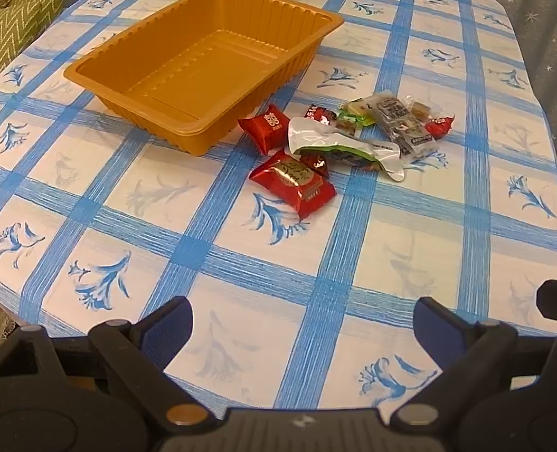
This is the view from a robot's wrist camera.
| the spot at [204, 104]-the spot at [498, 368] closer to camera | spot at [498, 368] |
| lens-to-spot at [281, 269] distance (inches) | 12.3 |
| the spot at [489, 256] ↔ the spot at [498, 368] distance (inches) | 11.0 |
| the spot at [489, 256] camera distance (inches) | 12.5 |
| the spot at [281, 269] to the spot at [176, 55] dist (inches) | 13.5 |
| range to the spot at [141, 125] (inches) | 15.2 |
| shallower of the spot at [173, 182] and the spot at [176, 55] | spot at [173, 182] |
